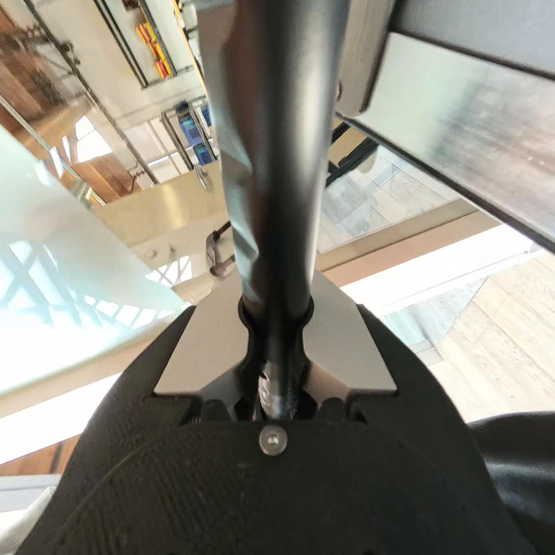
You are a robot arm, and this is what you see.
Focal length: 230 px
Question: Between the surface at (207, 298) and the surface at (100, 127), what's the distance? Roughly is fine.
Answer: approx 6.31 meters

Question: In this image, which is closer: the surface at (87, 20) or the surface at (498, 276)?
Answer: It looks like the surface at (498, 276) is nearer.

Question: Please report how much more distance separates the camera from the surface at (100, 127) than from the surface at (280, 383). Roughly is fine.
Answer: Close to 4.43 meters.

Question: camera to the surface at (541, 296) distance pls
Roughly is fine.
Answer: It's roughly 0.69 meters from the lens.

